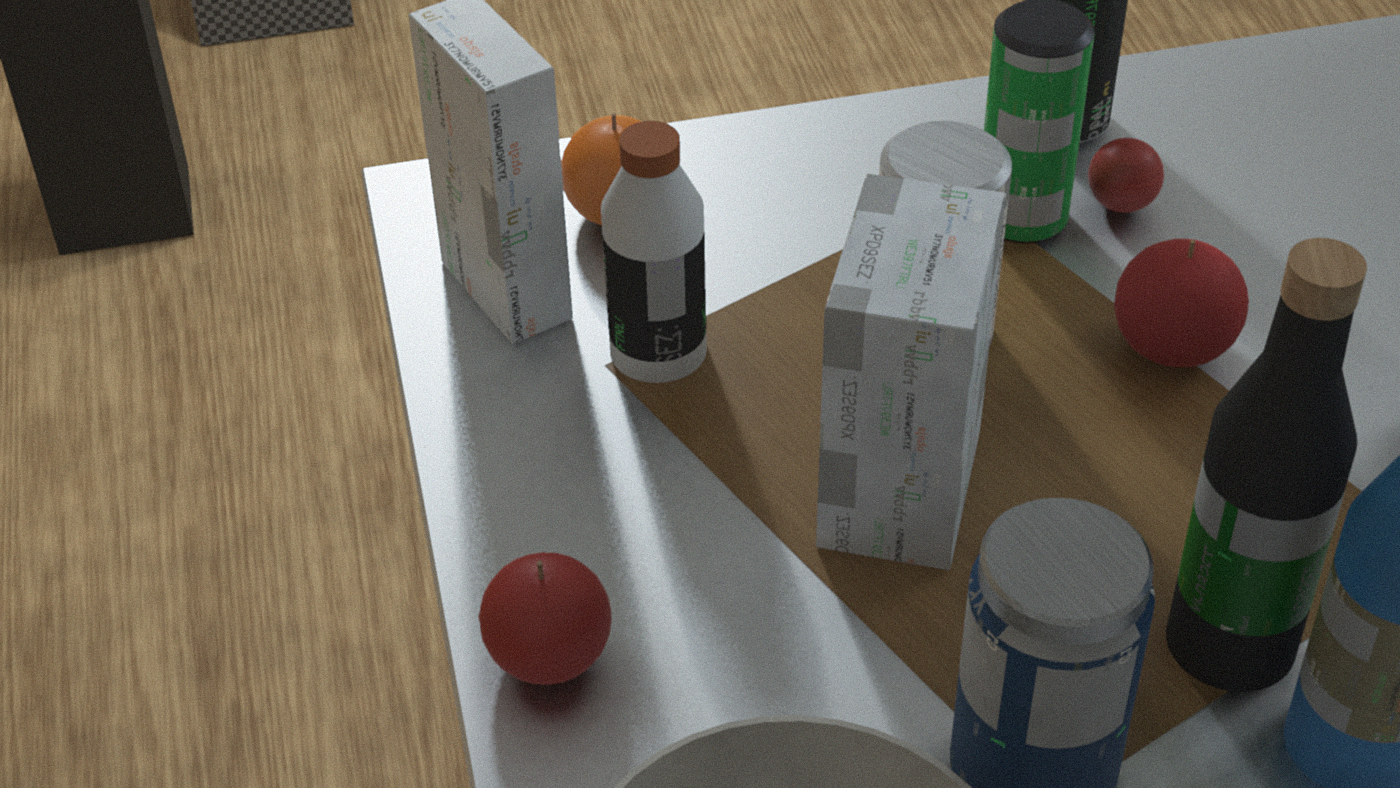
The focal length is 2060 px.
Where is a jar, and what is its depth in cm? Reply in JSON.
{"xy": [1052, 648], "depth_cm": 80.2}
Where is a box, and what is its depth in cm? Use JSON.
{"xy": [906, 368], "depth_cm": 91.2}
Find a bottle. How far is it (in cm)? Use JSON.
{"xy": [654, 259], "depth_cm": 103.5}
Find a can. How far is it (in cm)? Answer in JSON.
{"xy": [1039, 110], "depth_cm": 110.4}
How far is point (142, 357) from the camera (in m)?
2.256
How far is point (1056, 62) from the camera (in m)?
1.083
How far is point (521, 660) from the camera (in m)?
0.920
